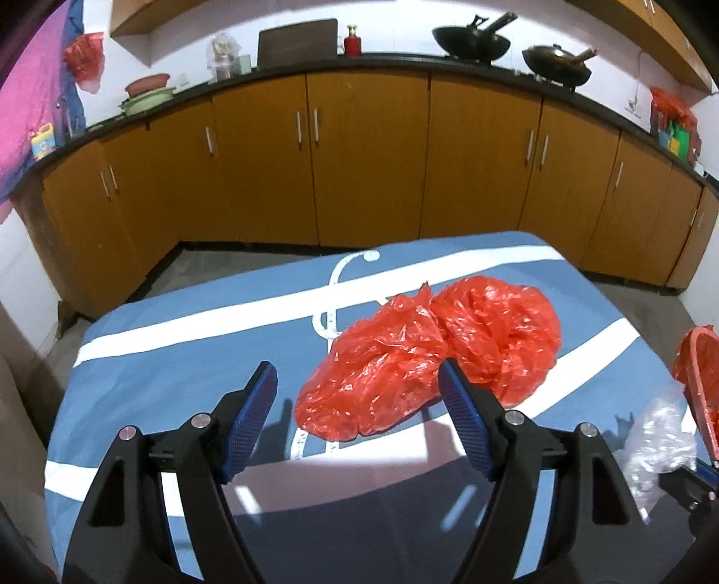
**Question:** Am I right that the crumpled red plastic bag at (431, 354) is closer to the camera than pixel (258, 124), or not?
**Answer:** yes

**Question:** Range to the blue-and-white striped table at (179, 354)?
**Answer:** 0.175 m

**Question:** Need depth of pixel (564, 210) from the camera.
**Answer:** 0.793 m

